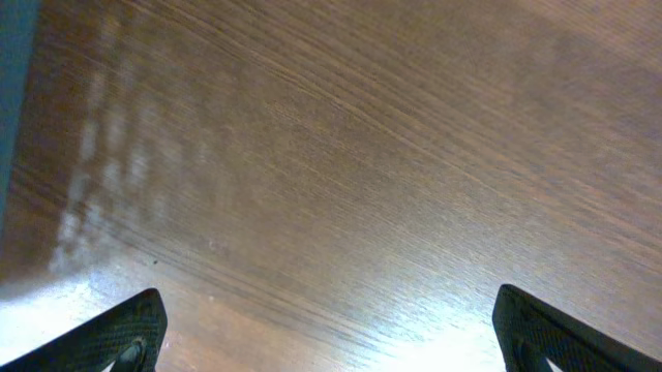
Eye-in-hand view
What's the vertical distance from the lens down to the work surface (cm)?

Roughly 22.9 cm.

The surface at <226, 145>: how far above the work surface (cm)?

Roughly 0.0 cm.

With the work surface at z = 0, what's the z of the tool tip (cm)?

Roughly 14.5 cm.

